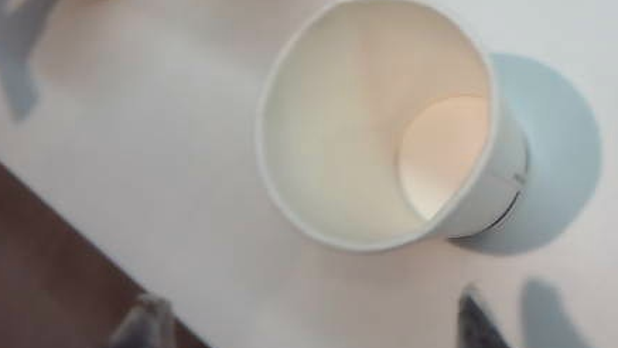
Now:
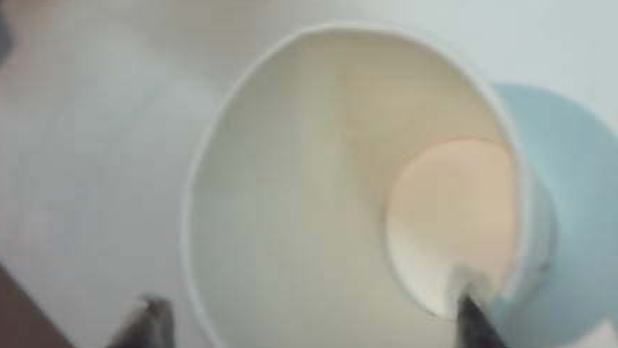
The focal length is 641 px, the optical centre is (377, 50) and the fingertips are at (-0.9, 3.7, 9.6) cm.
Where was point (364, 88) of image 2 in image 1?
[380, 47]
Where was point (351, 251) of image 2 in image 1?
[371, 176]
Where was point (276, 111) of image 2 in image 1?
[318, 62]
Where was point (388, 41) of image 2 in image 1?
[405, 7]
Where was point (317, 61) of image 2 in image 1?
[351, 25]
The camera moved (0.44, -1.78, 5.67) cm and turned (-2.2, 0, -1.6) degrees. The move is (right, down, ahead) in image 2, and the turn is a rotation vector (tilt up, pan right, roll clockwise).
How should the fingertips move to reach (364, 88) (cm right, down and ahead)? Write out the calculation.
Same point in image 1: (380, 47)
Lens distortion: small
Corrected for the turn = (380, 47) rotated by (2.2, 0, 1.6) degrees = (380, 22)
Parallax in y = 22 - 88 = -66 px
Pixels from centre = 22 - 50 = -28 px
Depth = (focal length * move down - pixels from centre * move ahead) / parallax = (641 * (-1.78) - (-28) * 5.67) / (-66) = (-1140.98 - (-158.76)) / (-66) = -982.22 / (-66) = 14.9 cm
Right of the camera = (x - centre x) * depth / focal length = (364 - 377) * 14.9 / 641 = -0.3 cm
Down from the camera = (y - centre y) * depth / focal length = (88 - 50) * 14.9 / 641 = 0.9 cm
From the fingertips = (right, down, depth) - fingertips = (-0.3, 0.9, 14.9) - (-0.9, 3.7, 9.6) = (0.6, -2.8, 5.3) cm
Between the fingers? no
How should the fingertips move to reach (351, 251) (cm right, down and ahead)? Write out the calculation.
Same point in image 1: (371, 176)
Lens distortion: small
Corrected for the turn = (371, 176) rotated by (2.2, 0, 1.6) degrees = (368, 150)
Parallax in y = 150 - 251 = -101 px
Pixels from centre = 150 - 50 = 100 px
Depth = (focal length * move down - pixels from centre * move ahead) / parallax = (641 * (-1.78) - 100 * 5.67) / (-101) = (-1140.98 - 567) / (-101) = -1707.98 / (-101) = 16.9 cm
Right of the camera = (x - centre x) * depth / focal length = (351 - 377) * 16.9 / 641 = -0.7 cm
Down from the camera = (y - centre y) * depth / focal length = (251 - 50) * 16.9 / 641 = 5.3 cm
From the fingertips = (right, down, depth) - fingertips = (-0.7, 5.3, 16.9) - (-0.9, 3.7, 9.6) = (0.2, 1.6, 7.3) cm
Between the fingers? no
